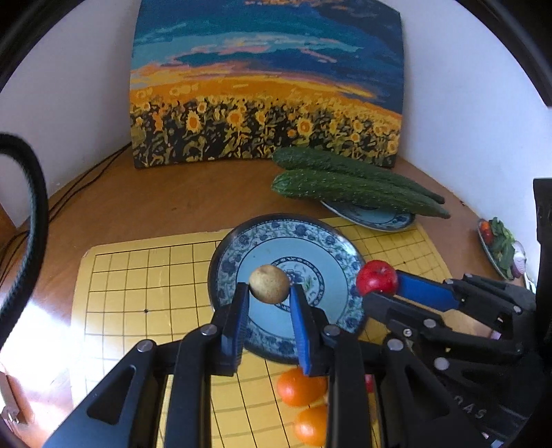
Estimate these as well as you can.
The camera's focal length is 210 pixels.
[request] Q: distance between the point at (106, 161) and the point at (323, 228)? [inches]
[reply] 15.2 in
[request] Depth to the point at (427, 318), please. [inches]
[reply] 3.1 in
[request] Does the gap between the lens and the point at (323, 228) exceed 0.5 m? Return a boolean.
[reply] false
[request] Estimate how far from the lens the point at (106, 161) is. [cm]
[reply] 28.8 cm
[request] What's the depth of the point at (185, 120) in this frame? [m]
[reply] 0.260 m
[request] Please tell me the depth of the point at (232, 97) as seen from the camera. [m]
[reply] 0.257 m
